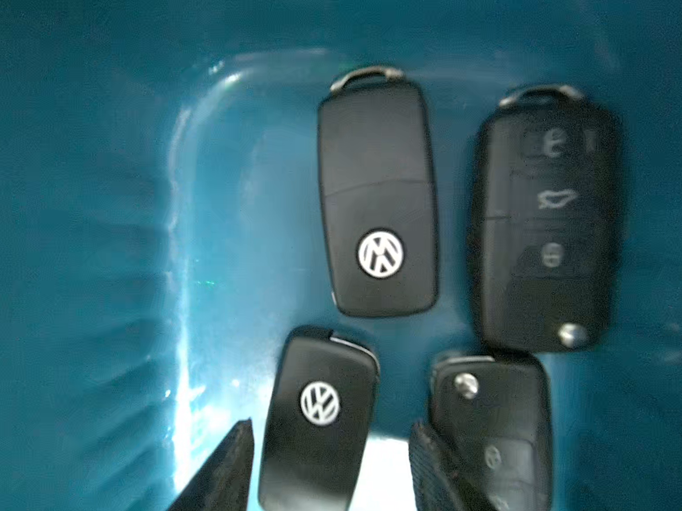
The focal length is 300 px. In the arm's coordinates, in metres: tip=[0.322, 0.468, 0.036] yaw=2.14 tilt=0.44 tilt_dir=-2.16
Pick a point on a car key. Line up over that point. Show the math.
Car key: pixel (318, 438)
Going straight down, the gripper lands at: (343, 434)
Gap right in the image ≈ -0.006 m
Gap up in the image ≈ 0.002 m
Image right, in the arm's axes = (cos(yaw), sin(yaw)) = (cos(2.14), sin(2.14)) = (-0.539, 0.842)
Image up, in the arm's axes = (-sin(yaw), cos(yaw)) = (-0.842, -0.539)
Move = gap right * image right + gap up * image up = -0.006 * (-0.539, 0.842) + 0.002 * (-0.842, -0.539) = (0.002, -0.006) m
Target = tip + move = (0.322, 0.468) + (0.002, -0.006) = (0.324, 0.462) m
Distance to move = sqrt(0.002^2 + (-0.006)^2) = 0.006 m
Lined up before the move (within 0.02 m)? 0.006 < 0.02, so yes
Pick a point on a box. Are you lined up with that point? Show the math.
Box: pixel (65, 227)
Going straight down, the gripper lands at: (343, 434)
Gap right in the image ≈ -0.067 m
Gap up in the image ≈ 0.061 m
Image right, in the arm's axes = (cos(yaw), sin(yaw)) = (cos(2.14), sin(2.14)) = (-0.539, 0.842)
Image up, in the arm's axes = (-sin(yaw), cos(yaw)) = (-0.842, -0.539)
Move = gap right * image right + gap up * image up = -0.067 * (-0.539, 0.842) + 0.061 * (-0.842, -0.539) = (-0.015, -0.089) m
Target = tip + move = (0.322, 0.468) + (-0.015, -0.089) = (0.307, 0.379) m
Distance to move = sqrt((-0.015)^2 + (-0.089)^2) = 0.090 m
Lined up (within 0.02 m)? 0.090 >= 0.02, so no
